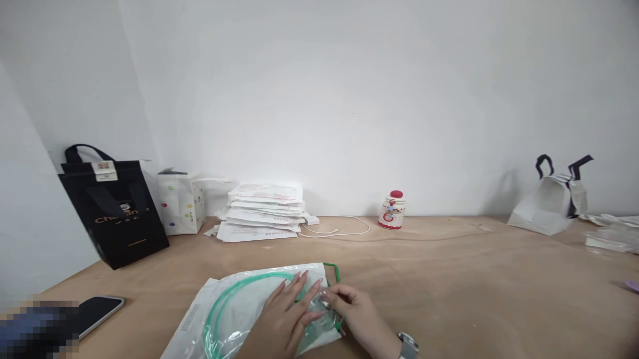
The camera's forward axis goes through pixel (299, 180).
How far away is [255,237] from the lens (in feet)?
1.626

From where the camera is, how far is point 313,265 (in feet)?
1.039

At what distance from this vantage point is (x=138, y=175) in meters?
0.383

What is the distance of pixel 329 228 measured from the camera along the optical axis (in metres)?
0.583

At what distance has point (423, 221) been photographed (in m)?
0.652

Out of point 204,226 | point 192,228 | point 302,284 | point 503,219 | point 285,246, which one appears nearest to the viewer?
point 302,284

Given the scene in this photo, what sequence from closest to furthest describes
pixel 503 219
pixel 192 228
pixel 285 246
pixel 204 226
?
pixel 285 246
pixel 192 228
pixel 204 226
pixel 503 219

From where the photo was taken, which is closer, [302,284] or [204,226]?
[302,284]

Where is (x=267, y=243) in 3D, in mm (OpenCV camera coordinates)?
(-97, 256, 482)

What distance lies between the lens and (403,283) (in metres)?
0.351

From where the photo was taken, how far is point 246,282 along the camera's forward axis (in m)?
0.312

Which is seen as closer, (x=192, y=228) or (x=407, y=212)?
(x=192, y=228)

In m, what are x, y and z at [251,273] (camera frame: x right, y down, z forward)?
(-0.100, 0.257, 0.328)

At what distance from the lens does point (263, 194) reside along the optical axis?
51.3cm

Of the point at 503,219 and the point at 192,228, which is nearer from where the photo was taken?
the point at 192,228

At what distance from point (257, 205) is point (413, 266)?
474 millimetres

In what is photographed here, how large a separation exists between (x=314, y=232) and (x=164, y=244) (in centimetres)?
44.9

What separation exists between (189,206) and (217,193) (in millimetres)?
112

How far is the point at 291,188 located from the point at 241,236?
0.257 m

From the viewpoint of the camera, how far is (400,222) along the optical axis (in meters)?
0.567

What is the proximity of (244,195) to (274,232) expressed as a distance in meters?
0.189

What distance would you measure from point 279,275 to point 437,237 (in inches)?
21.84

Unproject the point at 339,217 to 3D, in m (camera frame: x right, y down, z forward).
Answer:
(0.174, 0.213, 0.673)
